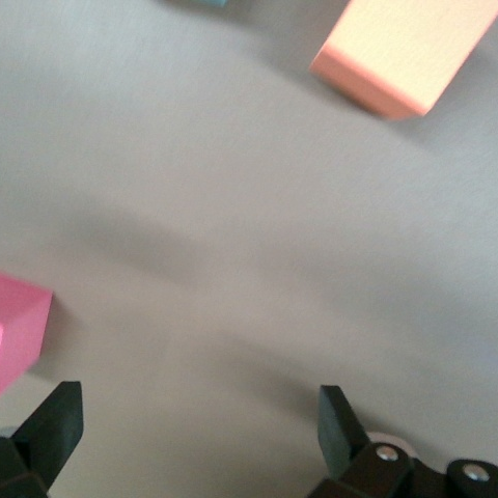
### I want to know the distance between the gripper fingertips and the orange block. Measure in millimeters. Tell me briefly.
approx 180 mm

